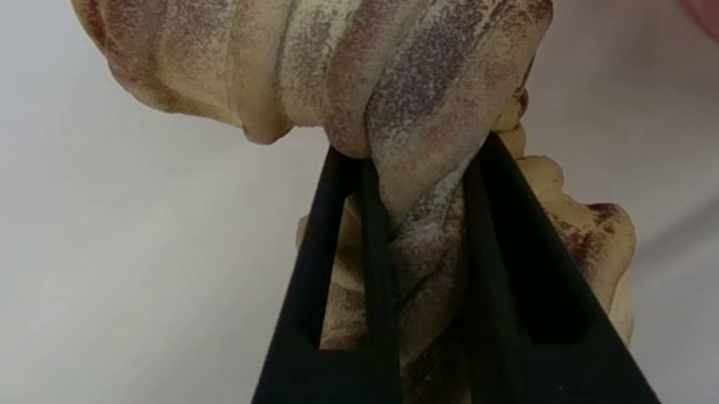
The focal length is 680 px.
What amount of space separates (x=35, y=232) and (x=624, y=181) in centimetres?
16.4

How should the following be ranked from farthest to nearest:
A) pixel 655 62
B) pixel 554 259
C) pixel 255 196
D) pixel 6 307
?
pixel 6 307 → pixel 255 196 → pixel 655 62 → pixel 554 259

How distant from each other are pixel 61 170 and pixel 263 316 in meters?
0.071

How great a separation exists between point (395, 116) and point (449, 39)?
0.49 inches

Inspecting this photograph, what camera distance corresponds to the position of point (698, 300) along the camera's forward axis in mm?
167

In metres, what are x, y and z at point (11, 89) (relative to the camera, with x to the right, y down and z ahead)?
(-0.099, -0.032, 0.192)

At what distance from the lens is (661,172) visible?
0.531ft

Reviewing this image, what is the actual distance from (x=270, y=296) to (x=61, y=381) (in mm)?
75

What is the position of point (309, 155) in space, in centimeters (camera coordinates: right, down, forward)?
(-1.3, -1.2, 17.9)

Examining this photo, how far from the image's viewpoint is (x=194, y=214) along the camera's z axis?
0.621 feet

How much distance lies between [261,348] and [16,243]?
0.080 m

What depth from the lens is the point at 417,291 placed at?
98 millimetres

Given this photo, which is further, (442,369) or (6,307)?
(6,307)

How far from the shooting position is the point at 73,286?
7.96 inches

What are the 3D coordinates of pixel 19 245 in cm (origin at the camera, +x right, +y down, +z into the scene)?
(-10.0, 1.3, 20.3)

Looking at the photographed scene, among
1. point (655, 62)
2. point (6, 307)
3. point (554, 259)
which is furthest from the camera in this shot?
point (6, 307)

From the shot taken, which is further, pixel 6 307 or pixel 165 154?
pixel 6 307

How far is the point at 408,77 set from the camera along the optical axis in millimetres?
90

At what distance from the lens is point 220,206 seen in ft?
0.614

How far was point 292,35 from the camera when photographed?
90 mm

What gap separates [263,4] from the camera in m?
0.088

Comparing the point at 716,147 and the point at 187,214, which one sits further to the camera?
the point at 187,214

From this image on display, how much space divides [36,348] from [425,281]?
158 mm
